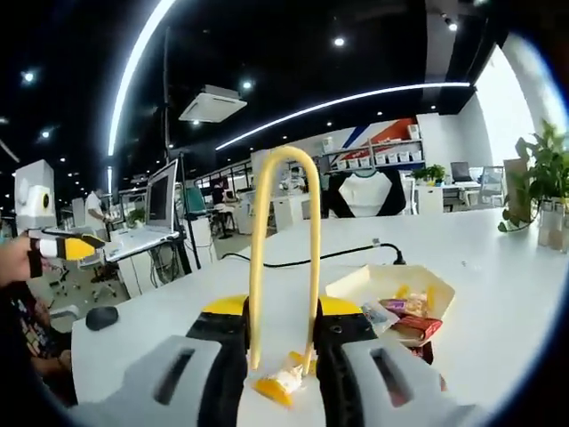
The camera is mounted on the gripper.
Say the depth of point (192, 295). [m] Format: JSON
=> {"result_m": 0.37}
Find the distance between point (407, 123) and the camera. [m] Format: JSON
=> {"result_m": 3.57}
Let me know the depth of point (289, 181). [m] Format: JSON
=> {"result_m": 4.61}
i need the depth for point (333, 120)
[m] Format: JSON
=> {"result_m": 4.63}
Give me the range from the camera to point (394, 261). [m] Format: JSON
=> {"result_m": 0.38}
